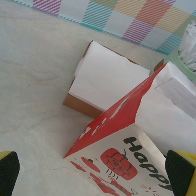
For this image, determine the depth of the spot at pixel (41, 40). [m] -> 0.471 metres, roughly.
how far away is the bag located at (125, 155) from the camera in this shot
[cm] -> It's 16.6 centimetres away.
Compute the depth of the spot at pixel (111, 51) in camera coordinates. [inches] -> About 18.8 inches.
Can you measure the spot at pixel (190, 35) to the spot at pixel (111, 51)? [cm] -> Approximately 20.2 centimetres.
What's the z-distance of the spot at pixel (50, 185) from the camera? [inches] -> 12.4 inches from the camera.
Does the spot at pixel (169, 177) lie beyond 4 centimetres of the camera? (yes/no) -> yes
